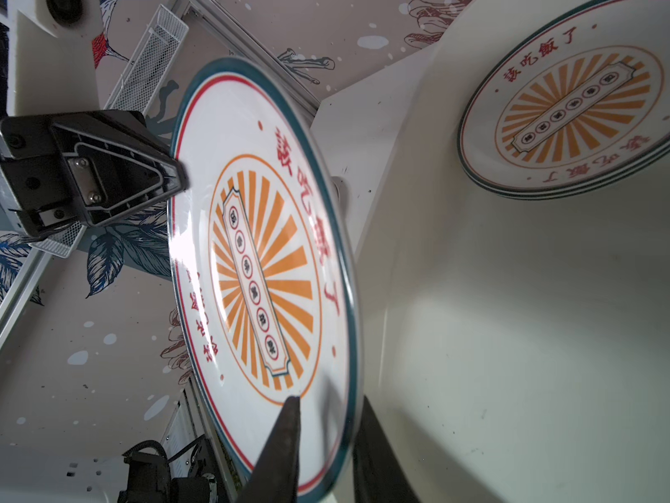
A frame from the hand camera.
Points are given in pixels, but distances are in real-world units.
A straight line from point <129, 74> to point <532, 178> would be 68.0 cm long.
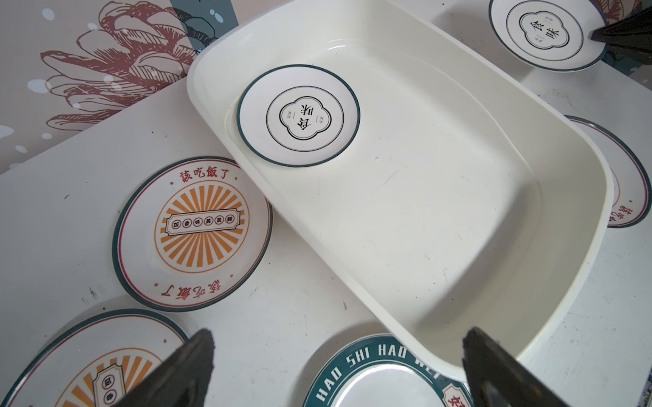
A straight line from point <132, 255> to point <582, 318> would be 54.1 cm long.
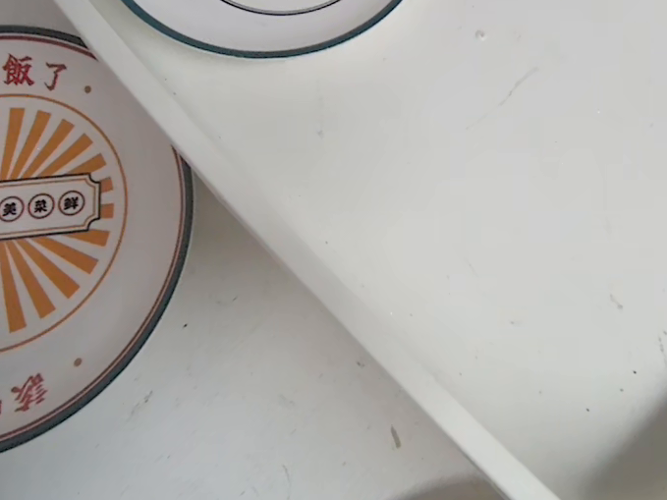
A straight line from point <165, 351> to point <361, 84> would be 14.8 cm long.
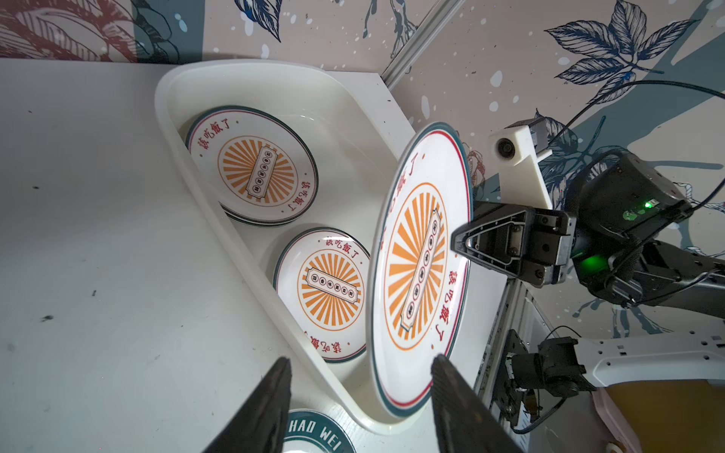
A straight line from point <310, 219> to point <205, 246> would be 14.9 cm long.
